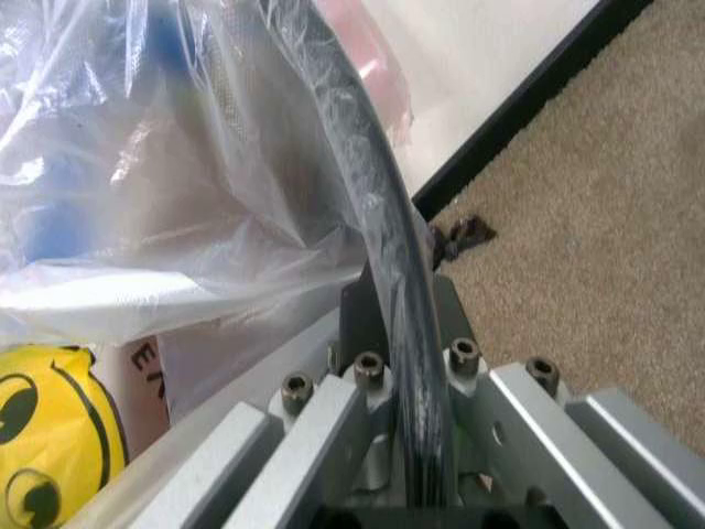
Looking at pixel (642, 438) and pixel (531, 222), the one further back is pixel (531, 222).
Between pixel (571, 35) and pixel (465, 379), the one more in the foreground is pixel (465, 379).
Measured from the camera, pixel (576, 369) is thirty-seven centimetres away.
